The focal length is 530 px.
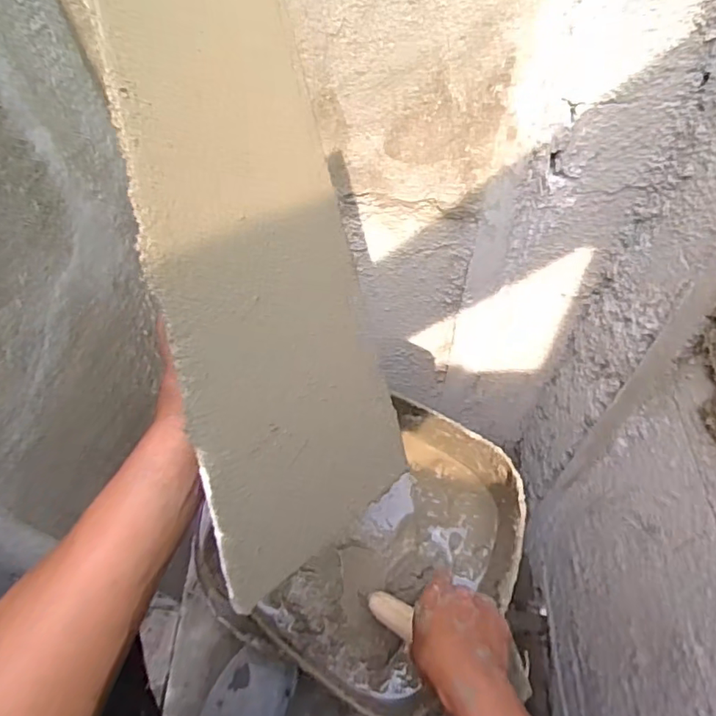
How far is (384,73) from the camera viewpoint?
85.3 centimetres

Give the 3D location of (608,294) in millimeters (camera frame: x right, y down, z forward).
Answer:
(601, -163, 1287)

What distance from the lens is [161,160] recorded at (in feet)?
0.88

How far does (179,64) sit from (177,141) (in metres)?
0.05

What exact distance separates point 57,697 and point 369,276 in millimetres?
1172

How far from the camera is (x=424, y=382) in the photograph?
1778 millimetres

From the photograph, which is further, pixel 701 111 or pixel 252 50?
pixel 701 111

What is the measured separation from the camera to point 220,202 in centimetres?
30.0

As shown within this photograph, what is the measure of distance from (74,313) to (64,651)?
67.6cm

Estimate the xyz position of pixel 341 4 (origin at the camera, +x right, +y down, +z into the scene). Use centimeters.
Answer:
(-2.6, -55.2, 74.8)

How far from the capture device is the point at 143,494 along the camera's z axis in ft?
1.02

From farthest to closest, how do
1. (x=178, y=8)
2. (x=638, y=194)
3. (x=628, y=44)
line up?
1. (x=638, y=194)
2. (x=628, y=44)
3. (x=178, y=8)

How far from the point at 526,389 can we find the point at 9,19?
1716 mm

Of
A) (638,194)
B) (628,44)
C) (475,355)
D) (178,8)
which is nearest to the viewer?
(178,8)

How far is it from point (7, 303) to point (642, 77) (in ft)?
3.51

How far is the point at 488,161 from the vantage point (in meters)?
1.01

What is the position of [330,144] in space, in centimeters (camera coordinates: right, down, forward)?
(-5.5, -41.6, 96.7)

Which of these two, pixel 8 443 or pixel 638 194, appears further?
pixel 638 194

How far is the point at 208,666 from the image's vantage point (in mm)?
750

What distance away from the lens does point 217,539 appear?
31.4cm

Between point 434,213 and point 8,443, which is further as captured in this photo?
point 434,213

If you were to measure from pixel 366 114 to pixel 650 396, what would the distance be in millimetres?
806

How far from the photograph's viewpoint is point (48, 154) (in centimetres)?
75.0
